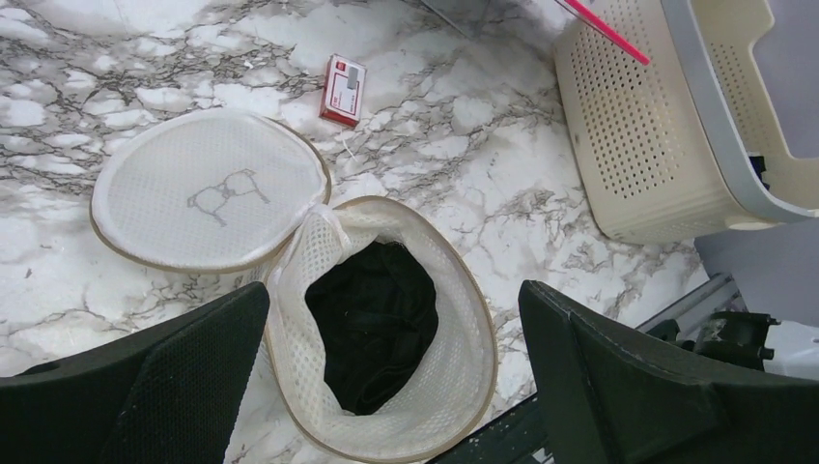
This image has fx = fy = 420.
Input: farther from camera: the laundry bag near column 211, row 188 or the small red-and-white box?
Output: The small red-and-white box is more distant.
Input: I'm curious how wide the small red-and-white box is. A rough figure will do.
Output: Approximately 4 centimeters.
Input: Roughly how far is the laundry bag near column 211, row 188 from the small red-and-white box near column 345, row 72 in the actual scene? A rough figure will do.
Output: It's about 19 centimeters.
